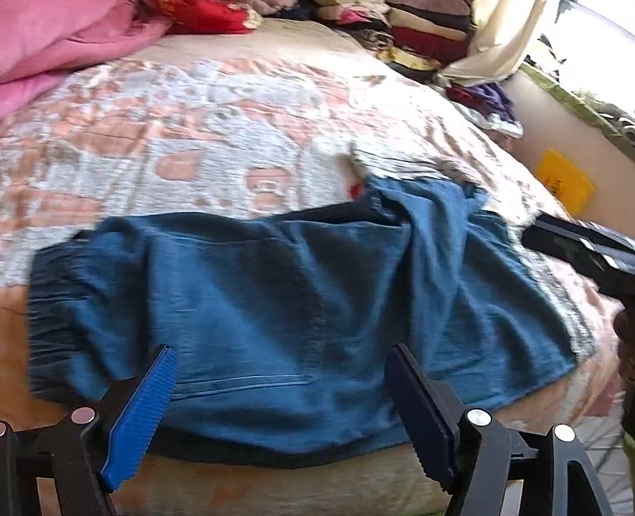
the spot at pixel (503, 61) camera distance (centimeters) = 132.4
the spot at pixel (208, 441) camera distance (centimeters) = 13.7
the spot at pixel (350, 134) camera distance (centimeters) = 44.0
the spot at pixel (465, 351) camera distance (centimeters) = 23.7
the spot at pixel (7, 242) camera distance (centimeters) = 19.0
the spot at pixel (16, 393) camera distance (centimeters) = 13.1
